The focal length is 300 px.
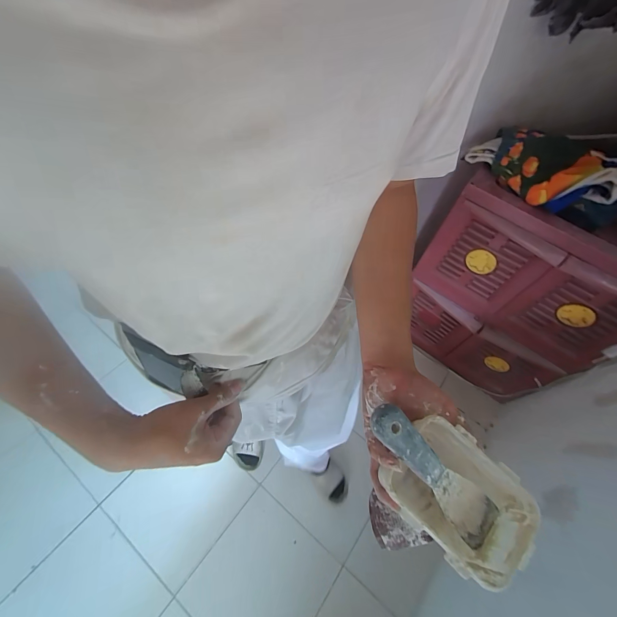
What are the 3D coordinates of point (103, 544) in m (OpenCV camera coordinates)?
(-0.688, 0.794, 1.017)

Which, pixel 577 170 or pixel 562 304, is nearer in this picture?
pixel 577 170

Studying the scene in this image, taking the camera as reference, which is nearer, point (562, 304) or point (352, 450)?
point (562, 304)

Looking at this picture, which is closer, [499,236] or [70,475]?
[499,236]

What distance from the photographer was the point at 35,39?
109 millimetres

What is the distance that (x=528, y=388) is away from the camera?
124.7cm

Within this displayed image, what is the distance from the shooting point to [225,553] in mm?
1035

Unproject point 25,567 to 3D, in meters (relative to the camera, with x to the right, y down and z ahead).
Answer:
(-0.909, 0.833, 0.972)

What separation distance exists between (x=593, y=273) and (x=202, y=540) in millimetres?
1479

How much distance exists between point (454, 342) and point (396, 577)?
997 millimetres

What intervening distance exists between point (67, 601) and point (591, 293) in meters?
1.816

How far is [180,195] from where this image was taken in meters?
0.157

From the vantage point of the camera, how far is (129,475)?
1150mm

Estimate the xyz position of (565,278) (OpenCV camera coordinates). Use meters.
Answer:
(0.749, -0.087, 0.883)

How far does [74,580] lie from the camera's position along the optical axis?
0.964 m

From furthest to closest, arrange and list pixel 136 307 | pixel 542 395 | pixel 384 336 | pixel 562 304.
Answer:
pixel 542 395
pixel 562 304
pixel 384 336
pixel 136 307

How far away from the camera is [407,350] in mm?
364

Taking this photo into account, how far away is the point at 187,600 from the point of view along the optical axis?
3.133ft

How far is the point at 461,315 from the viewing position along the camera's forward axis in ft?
3.911

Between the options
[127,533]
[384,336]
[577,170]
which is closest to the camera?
[384,336]

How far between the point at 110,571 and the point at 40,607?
18.6 centimetres

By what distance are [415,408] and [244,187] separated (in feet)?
0.953

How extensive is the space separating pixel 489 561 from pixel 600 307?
92.3 cm
